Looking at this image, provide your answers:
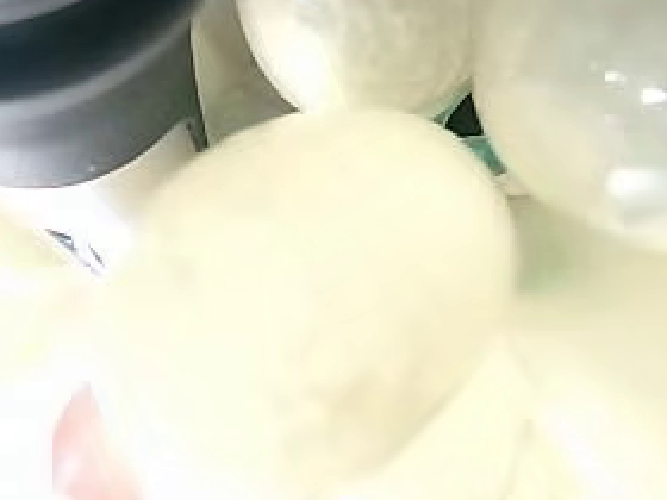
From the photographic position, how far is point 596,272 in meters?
0.078

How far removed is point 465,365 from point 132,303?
0.109 ft

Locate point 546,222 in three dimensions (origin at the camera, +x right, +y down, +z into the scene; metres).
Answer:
(0.023, -0.003, 0.081)

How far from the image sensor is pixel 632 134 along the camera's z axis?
0.216ft

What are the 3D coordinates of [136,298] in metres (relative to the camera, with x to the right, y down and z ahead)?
(-0.019, 0.004, 0.078)

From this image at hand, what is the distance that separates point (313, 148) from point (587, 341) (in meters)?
0.034

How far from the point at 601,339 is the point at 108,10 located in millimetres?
56

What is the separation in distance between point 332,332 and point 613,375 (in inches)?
1.17

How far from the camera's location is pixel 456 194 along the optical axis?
0.072m

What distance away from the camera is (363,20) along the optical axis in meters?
0.072

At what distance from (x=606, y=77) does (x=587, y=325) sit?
2.6cm

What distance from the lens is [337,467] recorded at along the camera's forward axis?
0.235 feet

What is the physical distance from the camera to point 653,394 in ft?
0.243

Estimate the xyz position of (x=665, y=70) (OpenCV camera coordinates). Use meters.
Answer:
(0.029, -0.016, 0.063)

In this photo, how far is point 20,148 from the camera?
0.072 metres

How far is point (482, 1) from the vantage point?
0.243ft

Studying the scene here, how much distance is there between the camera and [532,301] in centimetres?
8.0

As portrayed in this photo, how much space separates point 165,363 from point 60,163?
0.021 metres
